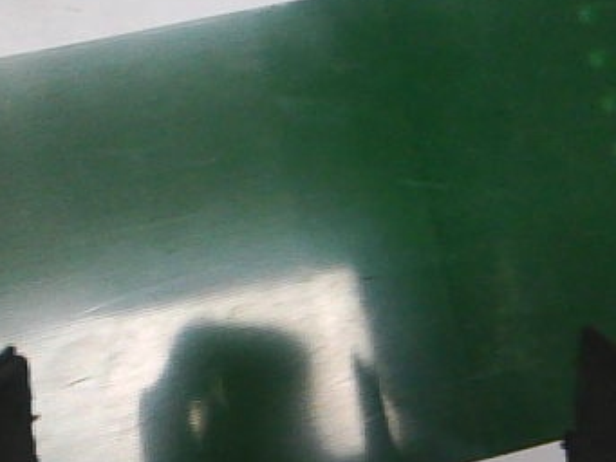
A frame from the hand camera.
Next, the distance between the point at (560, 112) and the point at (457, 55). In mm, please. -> 36 mm.
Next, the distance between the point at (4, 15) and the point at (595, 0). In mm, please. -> 205 mm.
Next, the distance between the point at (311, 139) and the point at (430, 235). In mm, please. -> 46 mm.
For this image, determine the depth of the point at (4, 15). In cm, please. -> 32.2 cm.
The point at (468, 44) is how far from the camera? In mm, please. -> 273 mm.
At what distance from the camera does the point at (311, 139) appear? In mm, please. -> 269 mm.
